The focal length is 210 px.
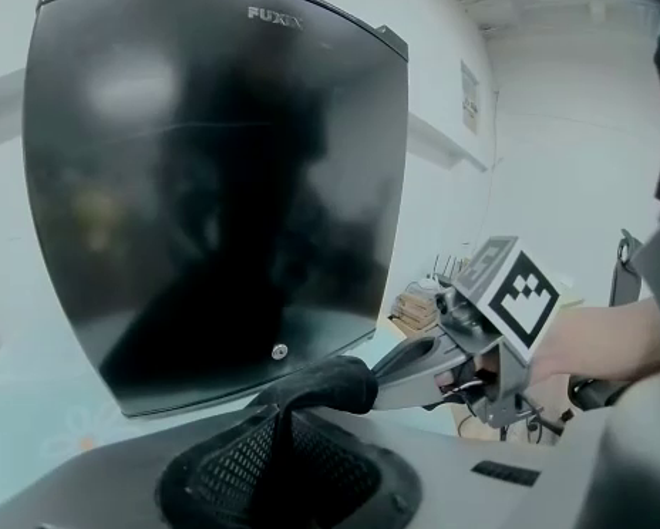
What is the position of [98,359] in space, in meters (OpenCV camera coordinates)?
(-0.208, 0.081, 0.113)

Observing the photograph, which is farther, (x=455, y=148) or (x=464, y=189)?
(x=464, y=189)

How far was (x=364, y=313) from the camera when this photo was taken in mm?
330

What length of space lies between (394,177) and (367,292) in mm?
160

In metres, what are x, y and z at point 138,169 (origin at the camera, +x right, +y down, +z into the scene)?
(-0.129, -0.073, 0.110)

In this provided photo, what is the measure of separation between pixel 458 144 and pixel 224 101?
70.87 inches

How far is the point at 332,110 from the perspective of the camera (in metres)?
0.189

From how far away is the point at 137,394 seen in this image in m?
0.142

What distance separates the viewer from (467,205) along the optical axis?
1934 mm

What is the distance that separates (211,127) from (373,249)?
0.228m

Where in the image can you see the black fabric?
(320,384)

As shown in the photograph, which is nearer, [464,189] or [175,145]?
[175,145]

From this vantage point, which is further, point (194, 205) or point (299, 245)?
point (299, 245)

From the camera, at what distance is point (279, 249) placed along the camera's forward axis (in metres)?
0.201

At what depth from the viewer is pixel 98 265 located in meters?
0.105

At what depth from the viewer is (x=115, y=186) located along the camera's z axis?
0.103 meters

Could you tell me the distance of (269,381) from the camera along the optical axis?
0.825 feet

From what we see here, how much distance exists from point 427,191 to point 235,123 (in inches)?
65.08
